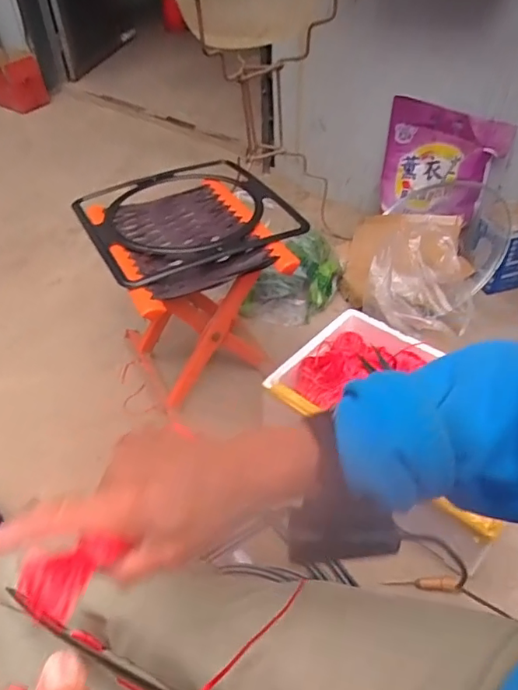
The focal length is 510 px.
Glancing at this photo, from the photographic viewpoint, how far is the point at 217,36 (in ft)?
3.338

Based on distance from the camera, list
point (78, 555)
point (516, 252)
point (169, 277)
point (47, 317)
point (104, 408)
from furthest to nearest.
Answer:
point (47, 317), point (516, 252), point (104, 408), point (169, 277), point (78, 555)

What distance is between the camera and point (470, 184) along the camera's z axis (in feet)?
3.649

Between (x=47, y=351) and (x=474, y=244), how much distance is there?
1.008 meters

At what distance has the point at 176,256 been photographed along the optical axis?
816mm

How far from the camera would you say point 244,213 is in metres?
0.888

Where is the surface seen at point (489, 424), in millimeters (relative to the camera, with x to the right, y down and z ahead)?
(138, 48, 307)

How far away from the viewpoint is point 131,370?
104.9cm

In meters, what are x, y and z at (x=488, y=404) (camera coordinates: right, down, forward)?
(0.141, 0.037, 0.314)

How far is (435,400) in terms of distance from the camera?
323mm

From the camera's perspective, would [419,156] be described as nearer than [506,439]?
No

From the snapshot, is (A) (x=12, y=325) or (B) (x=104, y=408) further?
(A) (x=12, y=325)

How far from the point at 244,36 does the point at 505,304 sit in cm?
81.6

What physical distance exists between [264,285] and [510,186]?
1.990 ft

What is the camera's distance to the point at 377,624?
1.281 feet

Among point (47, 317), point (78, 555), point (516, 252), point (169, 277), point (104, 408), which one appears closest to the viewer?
point (78, 555)

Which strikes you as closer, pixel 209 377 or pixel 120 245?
pixel 120 245

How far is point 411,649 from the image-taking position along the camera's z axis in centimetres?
36.7

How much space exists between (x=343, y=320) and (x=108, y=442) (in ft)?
1.597

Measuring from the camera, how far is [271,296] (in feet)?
3.745

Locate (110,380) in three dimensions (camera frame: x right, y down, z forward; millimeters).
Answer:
(-300, 71, 1029)

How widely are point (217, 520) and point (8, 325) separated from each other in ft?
3.556

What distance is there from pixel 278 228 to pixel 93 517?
942 millimetres
